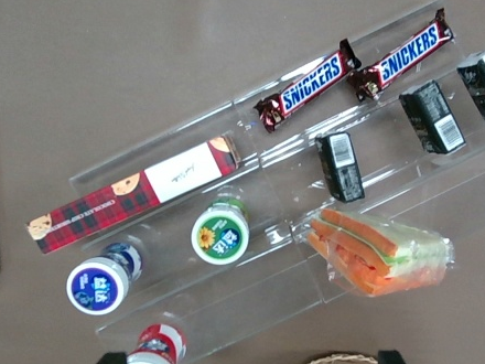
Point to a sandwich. (379, 249)
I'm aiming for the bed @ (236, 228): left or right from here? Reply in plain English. I don't see any bed in this image.
